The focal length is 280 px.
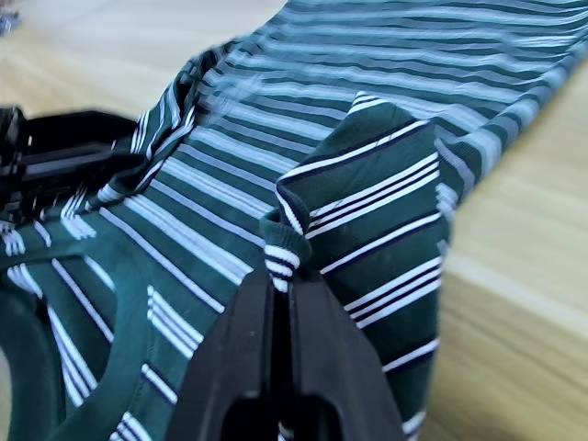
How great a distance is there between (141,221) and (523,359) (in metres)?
0.19

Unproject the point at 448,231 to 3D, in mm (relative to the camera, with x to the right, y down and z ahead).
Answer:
(67, -2, 119)

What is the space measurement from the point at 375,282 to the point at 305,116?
127mm

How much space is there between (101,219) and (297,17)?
261 mm

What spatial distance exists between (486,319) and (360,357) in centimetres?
7.6

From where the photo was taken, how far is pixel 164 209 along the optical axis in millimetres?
168

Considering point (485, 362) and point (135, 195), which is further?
point (135, 195)

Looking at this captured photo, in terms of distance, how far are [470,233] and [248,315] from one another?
0.11 metres

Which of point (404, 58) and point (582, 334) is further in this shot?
point (404, 58)

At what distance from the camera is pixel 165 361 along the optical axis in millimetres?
115

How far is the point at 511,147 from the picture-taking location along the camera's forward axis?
14.2cm

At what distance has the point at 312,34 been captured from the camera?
25.3cm

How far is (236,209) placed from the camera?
152 mm

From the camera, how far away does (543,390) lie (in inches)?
3.69

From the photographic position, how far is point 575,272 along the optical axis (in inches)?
4.26

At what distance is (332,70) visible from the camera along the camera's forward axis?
0.689 feet

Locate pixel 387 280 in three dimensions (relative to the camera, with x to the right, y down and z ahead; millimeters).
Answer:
(38, 17, 109)

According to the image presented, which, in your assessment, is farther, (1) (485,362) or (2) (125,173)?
(2) (125,173)

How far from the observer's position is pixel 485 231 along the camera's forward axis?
0.407 ft

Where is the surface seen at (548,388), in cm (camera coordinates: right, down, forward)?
(8.8, 5.2, 9.4)

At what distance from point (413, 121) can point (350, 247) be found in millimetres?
79
